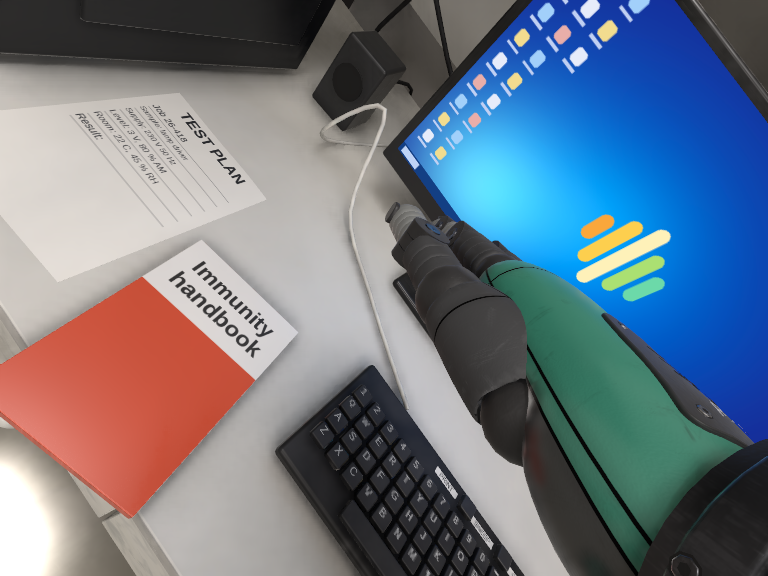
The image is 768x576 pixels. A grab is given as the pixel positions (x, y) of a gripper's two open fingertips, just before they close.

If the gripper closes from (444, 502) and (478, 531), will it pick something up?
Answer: No

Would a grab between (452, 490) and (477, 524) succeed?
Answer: Yes

